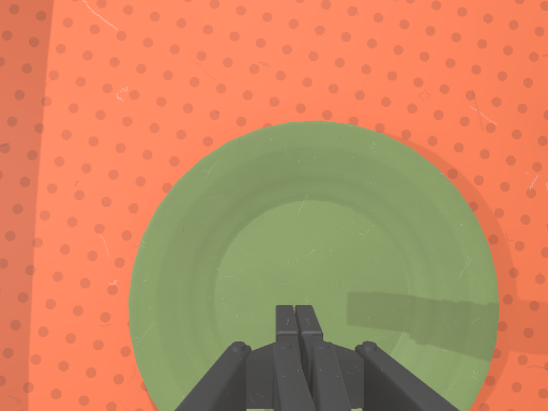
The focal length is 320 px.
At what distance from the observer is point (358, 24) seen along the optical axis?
19.6cm

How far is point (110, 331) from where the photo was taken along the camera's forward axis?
7.41 inches

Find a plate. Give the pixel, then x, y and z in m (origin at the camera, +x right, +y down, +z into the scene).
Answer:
(319, 248), at (0.027, 0.025, 0.188)

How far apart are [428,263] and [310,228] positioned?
2.76 inches

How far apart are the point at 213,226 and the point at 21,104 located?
13.7 cm

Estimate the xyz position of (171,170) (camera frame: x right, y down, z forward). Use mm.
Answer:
(-61, -21, 191)

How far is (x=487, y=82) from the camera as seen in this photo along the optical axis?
19.6 cm

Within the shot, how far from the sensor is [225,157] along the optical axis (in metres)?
0.174

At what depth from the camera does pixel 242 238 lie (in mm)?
187

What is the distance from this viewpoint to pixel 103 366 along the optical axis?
0.188 meters

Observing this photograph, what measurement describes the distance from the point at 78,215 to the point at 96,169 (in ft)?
0.096

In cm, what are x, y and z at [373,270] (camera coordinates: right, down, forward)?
(5.8, 3.8, 18.8)

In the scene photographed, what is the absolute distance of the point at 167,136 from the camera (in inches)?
7.56

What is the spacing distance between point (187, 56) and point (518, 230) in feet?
0.744

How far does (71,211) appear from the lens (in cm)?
19.0

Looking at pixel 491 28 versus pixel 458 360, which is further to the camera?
pixel 491 28

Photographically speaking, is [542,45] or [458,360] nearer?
[458,360]
